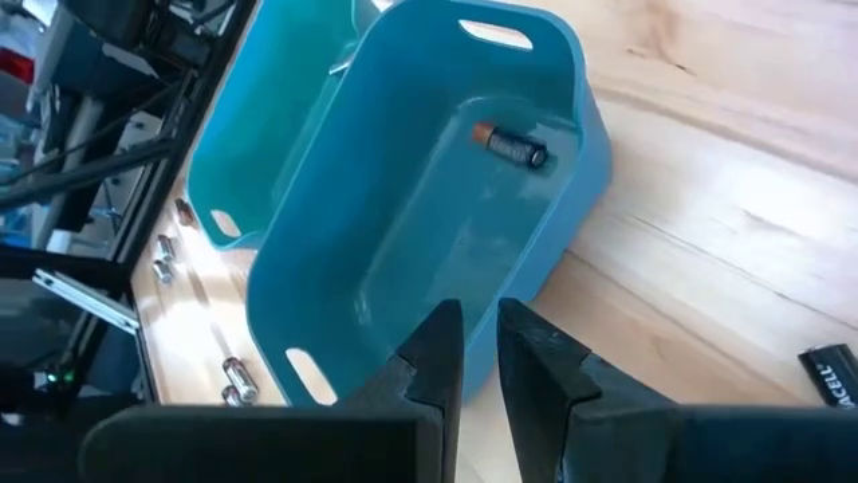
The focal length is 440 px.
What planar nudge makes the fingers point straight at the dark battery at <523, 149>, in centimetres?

right: 3.7 cm, then up: 2.2 cm

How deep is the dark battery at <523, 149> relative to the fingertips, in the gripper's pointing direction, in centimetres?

~14.7 cm

